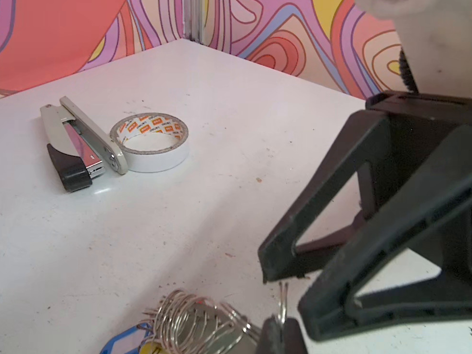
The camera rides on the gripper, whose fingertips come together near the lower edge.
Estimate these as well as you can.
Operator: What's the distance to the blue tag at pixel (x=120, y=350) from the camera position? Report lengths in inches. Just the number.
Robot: 8.5
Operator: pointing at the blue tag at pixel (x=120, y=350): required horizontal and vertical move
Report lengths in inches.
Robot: 4.1 left / 4.6 down
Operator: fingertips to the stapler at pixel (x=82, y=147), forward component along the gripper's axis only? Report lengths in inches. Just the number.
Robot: 10.4
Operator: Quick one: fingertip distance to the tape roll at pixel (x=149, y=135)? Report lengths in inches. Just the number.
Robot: 15.4
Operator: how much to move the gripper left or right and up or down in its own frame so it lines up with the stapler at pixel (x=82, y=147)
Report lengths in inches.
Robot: 8.4 left / 2.6 down
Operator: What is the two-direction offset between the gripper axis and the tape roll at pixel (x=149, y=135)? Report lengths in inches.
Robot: 6.7 left / 3.3 down
